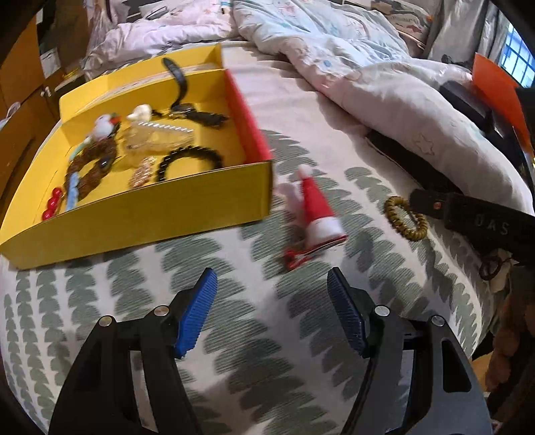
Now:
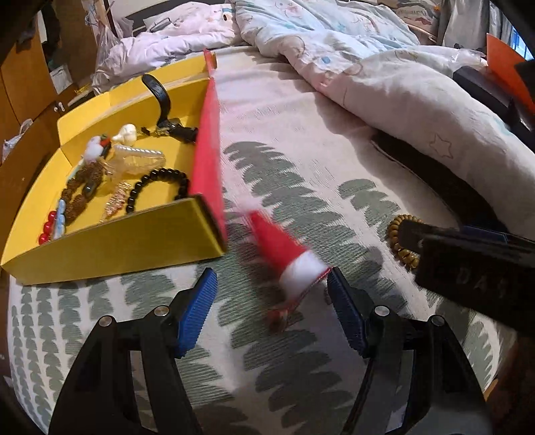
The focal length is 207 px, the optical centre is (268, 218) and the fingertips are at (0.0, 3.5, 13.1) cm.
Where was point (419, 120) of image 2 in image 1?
[408, 124]
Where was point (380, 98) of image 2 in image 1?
[377, 103]
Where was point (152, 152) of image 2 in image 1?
[181, 130]
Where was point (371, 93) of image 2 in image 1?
[369, 98]
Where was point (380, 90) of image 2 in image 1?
[377, 96]
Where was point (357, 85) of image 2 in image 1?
[357, 89]
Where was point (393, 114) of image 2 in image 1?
[386, 117]
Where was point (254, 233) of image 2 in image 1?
[288, 201]
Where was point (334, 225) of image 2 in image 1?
[346, 199]
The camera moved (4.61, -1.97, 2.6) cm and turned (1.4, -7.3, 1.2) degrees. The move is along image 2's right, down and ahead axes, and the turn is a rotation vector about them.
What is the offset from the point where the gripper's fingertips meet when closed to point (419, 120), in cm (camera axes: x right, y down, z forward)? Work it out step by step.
Same point in image 1: (408, 124)
Lens distortion: too large to triangulate
Depth ≈ 15.6 cm
Right of the camera ≈ 15.9 cm
Down from the camera ≈ -10.2 cm
Offset = (right, down, depth) − fingertips = (15.9, -10.2, 15.6) − (0.0, 3.5, 13.1) = (15.9, -13.7, 2.5) cm
Between the fingers? no
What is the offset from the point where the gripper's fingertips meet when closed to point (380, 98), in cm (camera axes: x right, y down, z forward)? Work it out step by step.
Same point in image 1: (377, 103)
Lens distortion: too large to triangulate
Depth ≈ 18.8 cm
Right of the camera ≈ 13.2 cm
Down from the camera ≈ -14.2 cm
Offset = (right, down, depth) − fingertips = (13.2, -14.2, 18.8) − (0.0, 3.5, 13.1) = (13.2, -17.7, 5.7) cm
Between the fingers? no
